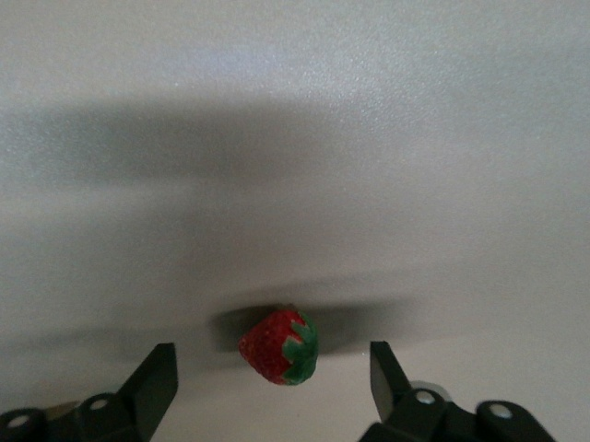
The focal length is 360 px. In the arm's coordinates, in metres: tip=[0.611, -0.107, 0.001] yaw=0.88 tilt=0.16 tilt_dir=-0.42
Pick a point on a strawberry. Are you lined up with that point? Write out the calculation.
Strawberry: pixel (278, 346)
Where the gripper would land: (273, 352)
Offset right in the image ≈ 0.003 m
Offset up in the image ≈ 0.013 m
Image right, in the arm's axes = (cos(yaw), sin(yaw)) = (cos(0.88), sin(0.88)) = (0.637, 0.771)
Image up, in the arm's axes = (-sin(yaw), cos(yaw)) = (-0.771, 0.637)
Move = offset right * image right + offset up * image up = 0.003 * (0.637, 0.771) + 0.013 * (-0.771, 0.637) = (-0.008, 0.011) m
Target = tip + move = (0.611, -0.107) + (-0.008, 0.011) = (0.603, -0.096) m
Length of the move = sqrt((-0.008)^2 + 0.011^2) = 0.014 m
Lined up (within 0.02 m)? 0.014 < 0.02, so yes
